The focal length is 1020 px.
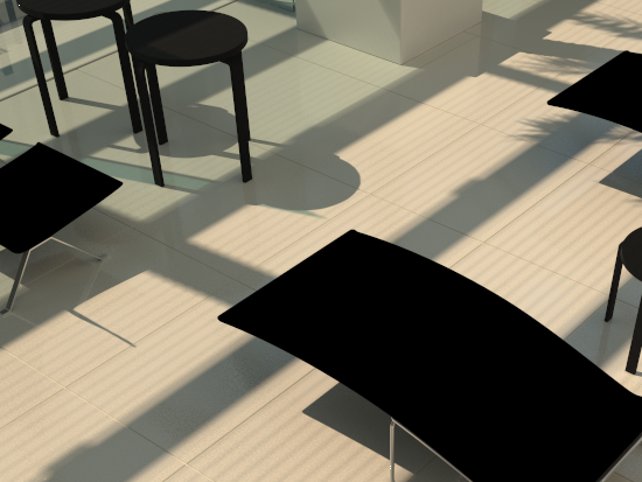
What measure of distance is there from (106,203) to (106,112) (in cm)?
116

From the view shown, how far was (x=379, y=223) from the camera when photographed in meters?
6.02

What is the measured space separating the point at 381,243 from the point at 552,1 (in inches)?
174

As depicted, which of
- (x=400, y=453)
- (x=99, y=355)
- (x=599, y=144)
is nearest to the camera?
(x=400, y=453)

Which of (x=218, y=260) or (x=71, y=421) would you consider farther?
(x=218, y=260)

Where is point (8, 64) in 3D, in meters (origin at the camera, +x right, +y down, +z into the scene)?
(-2.04, -1.10, 7.42)

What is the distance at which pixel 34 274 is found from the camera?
5698 mm

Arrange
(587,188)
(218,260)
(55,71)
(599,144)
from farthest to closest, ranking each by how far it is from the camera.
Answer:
(55,71)
(599,144)
(587,188)
(218,260)

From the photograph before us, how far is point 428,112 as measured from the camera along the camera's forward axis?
716 centimetres

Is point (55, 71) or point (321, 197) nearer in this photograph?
point (321, 197)

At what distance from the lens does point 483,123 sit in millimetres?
7012

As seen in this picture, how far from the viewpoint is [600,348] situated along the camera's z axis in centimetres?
499

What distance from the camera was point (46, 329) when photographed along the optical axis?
5.28 metres

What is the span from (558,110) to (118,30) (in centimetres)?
283

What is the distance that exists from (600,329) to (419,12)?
3.36m

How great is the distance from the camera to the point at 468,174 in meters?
6.46

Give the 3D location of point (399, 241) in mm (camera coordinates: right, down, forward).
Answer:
(440, 2, 5862)

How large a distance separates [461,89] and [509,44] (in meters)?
0.83

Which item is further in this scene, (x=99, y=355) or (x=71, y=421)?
(x=99, y=355)

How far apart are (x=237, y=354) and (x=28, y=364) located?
1.00m

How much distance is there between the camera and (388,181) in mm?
6416

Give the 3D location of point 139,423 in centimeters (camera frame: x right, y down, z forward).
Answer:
(-83, 82, 466)

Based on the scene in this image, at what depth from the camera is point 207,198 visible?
20.7 feet
